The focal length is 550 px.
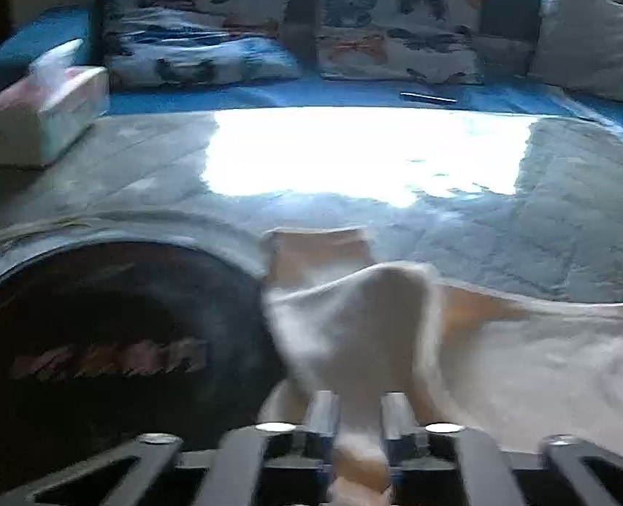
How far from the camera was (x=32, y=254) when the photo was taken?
0.349 metres

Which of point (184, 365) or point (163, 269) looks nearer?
point (184, 365)

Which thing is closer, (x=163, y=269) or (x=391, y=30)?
(x=163, y=269)

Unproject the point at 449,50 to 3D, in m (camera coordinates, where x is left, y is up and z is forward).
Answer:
(-0.482, 0.731, 1.798)

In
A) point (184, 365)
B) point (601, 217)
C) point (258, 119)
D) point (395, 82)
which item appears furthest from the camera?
point (395, 82)

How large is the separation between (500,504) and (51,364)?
27.2 cm

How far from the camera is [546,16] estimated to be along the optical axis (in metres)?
1.871

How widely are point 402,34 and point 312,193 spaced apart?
153.7 cm

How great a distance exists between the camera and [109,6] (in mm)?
1566

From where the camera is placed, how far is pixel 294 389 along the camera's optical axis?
0.265m

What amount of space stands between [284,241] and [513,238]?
0.607 feet

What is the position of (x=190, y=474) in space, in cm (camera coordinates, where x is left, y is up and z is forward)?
(2.2, -3.9, 8.8)

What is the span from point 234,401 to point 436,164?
32.0 cm

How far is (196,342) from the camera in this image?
0.987 feet

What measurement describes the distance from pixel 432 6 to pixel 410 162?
152.9 cm

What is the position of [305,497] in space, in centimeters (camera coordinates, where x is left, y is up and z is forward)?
(0.2, -4.6, 9.4)

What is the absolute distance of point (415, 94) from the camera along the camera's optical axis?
5.400 feet

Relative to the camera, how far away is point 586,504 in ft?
0.217

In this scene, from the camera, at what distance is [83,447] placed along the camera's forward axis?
23.7 centimetres

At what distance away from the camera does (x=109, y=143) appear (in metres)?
0.486

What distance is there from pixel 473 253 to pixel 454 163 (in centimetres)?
14.7

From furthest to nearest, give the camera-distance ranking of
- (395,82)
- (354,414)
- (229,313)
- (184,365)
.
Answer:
(395,82) → (229,313) → (184,365) → (354,414)

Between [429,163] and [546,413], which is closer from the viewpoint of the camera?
[546,413]
